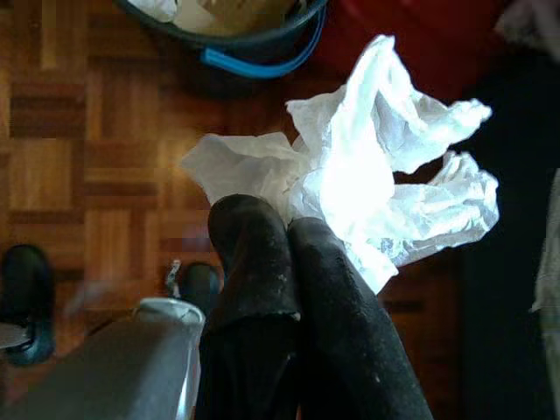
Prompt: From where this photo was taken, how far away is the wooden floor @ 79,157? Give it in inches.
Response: 25.5

